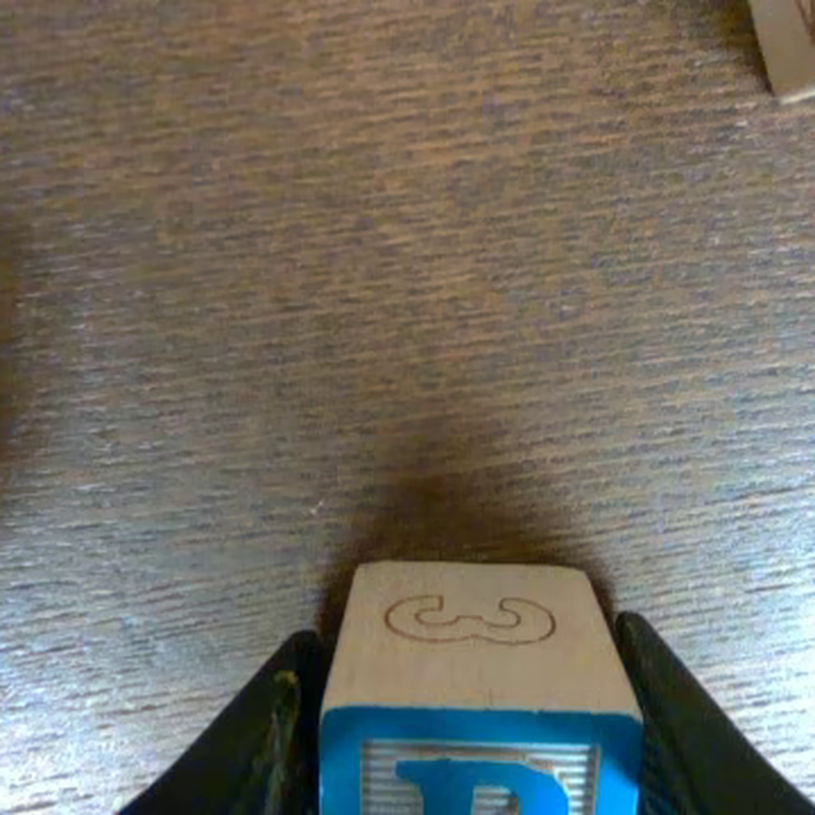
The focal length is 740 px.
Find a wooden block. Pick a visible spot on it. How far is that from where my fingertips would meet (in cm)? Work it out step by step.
Where the fingertips would meet: at (439, 670), depth ≈ 9.5 cm
Wooden block: at (478, 716), depth ≈ 7.1 cm
Ahead = object depth − fingertip depth = 7.1 − 9.5 = -2.4 cm
Right of the fingertips ≈ 0.4 cm
Down from the fingertips ≈ -0.4 cm
Total distance = √(ahead² + right² + down²) = √((-2.4)² + 0.4² + (-0.4)²) = 2.5 cm
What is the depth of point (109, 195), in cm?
8.7
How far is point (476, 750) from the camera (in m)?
0.07
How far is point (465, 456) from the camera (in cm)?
9.5
